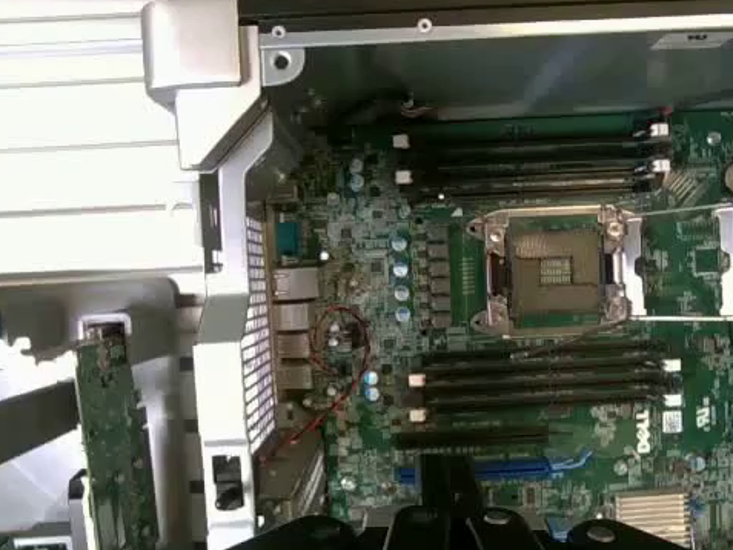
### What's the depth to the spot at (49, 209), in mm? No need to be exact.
393 mm from the camera.

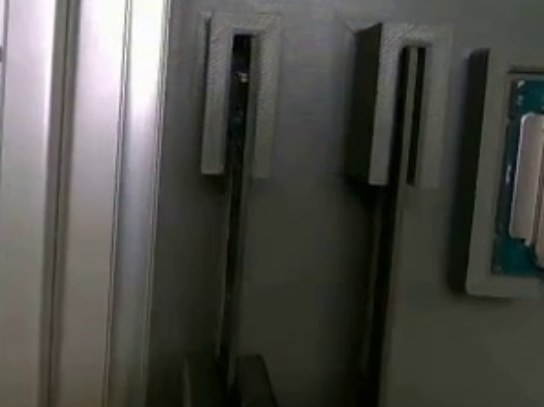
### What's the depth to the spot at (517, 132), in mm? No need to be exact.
173 mm from the camera.

